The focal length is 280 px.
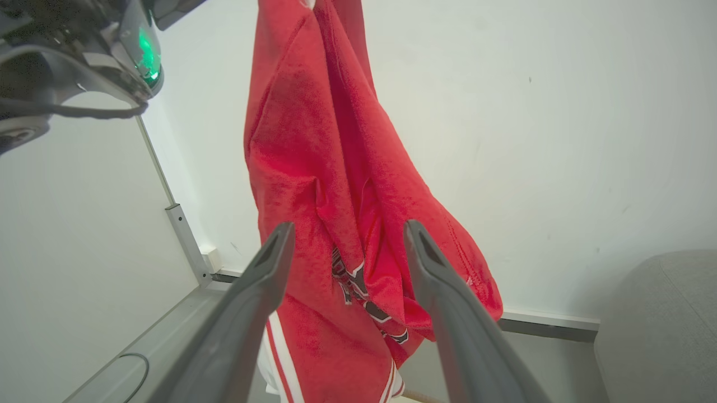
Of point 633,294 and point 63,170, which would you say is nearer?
point 633,294

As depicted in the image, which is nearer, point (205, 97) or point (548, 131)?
point (548, 131)

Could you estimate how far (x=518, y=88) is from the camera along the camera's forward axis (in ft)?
1.664

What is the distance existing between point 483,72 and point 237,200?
30.99 inches

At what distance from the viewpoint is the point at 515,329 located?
706mm

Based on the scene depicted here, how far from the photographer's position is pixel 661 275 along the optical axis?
39.0cm

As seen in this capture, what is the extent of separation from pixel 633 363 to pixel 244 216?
100.1 centimetres

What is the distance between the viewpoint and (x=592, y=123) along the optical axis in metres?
0.485

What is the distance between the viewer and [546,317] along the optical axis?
2.177 feet

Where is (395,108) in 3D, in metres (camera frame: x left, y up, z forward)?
(-0.083, 0.255, 0.608)

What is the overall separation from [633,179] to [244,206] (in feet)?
3.271

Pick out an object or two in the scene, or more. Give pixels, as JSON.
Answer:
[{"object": "hanging cloth", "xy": [313, 168]}]

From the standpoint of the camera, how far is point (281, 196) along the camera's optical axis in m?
0.170

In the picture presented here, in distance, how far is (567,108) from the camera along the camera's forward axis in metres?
0.490

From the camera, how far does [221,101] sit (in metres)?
0.779

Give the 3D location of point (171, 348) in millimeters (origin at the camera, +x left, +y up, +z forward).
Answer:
(603, -404, 856)

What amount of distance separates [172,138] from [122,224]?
0.314 meters

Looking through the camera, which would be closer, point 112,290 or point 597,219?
point 597,219
